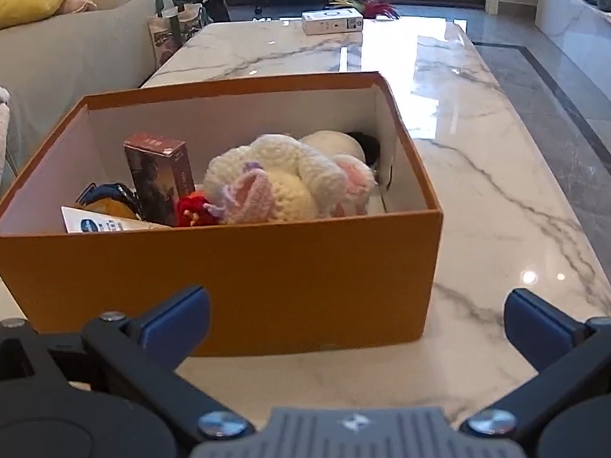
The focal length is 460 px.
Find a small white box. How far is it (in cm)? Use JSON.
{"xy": [333, 21], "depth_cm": 85.9}
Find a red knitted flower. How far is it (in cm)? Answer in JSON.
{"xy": [192, 210], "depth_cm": 33.8}
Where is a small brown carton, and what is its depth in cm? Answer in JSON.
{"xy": [159, 170], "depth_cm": 35.3}
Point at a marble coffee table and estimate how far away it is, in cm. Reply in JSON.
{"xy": [489, 210], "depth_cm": 42.9}
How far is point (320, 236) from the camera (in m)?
0.24
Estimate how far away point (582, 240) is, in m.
0.39
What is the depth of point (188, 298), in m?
0.11
